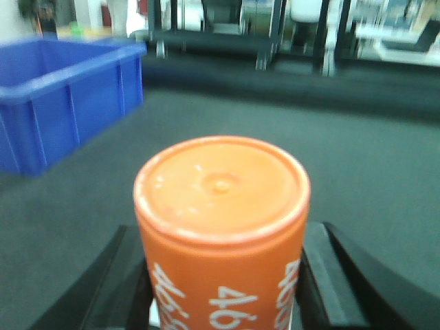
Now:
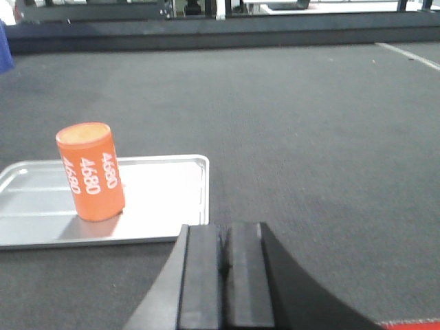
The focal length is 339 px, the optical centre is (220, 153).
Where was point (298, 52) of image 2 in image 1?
[405, 131]
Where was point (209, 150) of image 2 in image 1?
hidden
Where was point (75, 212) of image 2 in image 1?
hidden
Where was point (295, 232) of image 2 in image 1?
out of view
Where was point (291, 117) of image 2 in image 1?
[382, 227]
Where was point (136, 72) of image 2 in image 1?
[241, 130]
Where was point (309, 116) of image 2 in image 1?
[400, 231]
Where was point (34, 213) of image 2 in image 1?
hidden
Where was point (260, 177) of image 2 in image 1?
hidden
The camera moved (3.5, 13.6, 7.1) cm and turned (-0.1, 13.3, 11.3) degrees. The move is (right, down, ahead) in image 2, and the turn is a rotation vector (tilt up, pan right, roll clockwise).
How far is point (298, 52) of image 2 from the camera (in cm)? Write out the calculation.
Match in image 1: (405, 131)
Lens distortion: small
Without the rotation = (405, 131) rotated by (0.1, -13.3, -11.3) degrees = (306, 107)
Shift in y = 107 − 52 = 55 px
Pixels from centre = 107 − 153 = -46 px
Depth = (focal length × move down − pixels from centre × move ahead) / shift = (339 × 13.6 − (-46) × 7.1) / 55 = (4610.4 − (-326.6)) / 55 = 4937 / 55 = 89.8 cm
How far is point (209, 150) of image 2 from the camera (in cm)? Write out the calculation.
Match in image 1: hidden, so can't triangulate
Estimated depth ≈ 44.5 cm
